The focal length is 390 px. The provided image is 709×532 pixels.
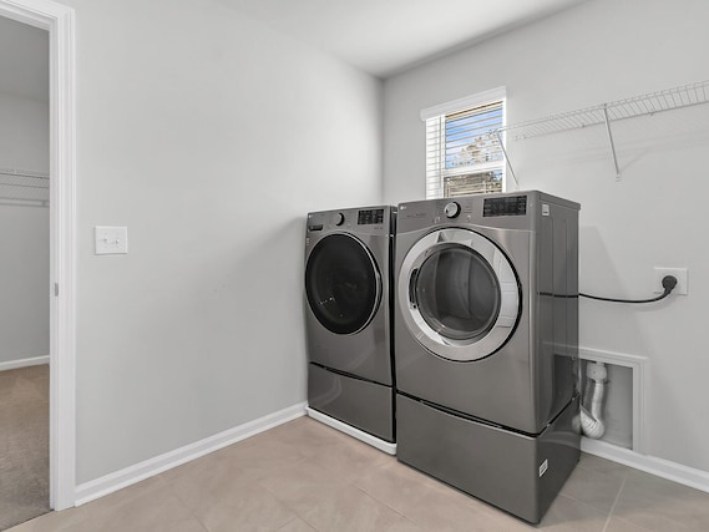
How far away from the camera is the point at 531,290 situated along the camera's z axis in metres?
1.46

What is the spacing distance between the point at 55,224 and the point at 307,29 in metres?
1.69

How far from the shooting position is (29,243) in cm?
342

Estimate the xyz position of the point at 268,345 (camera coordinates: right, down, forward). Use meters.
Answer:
(-0.50, 0.46, 2.27)

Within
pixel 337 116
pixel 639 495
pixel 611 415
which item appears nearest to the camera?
pixel 639 495

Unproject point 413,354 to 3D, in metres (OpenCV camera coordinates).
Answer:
(0.27, 0.41, 1.83)

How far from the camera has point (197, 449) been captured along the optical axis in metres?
1.95

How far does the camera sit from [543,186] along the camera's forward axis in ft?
7.19

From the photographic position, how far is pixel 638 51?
189cm

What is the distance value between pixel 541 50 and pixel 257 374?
2385 millimetres

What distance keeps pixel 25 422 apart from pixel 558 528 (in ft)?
9.25

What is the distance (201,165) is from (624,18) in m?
2.17

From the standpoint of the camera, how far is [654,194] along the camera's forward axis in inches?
73.0

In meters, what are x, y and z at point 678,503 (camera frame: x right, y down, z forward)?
(1.31, 0.97, 1.63)

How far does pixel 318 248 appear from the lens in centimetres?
231

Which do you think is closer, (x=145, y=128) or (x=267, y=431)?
(x=145, y=128)

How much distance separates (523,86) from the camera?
226 centimetres

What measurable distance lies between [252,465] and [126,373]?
0.73 meters

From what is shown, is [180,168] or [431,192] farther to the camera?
[431,192]

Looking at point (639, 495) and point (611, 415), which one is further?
point (611, 415)

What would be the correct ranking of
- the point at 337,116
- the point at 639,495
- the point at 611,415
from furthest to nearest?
the point at 337,116, the point at 611,415, the point at 639,495

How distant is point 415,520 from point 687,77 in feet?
7.22

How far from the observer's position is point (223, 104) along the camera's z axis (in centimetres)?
204
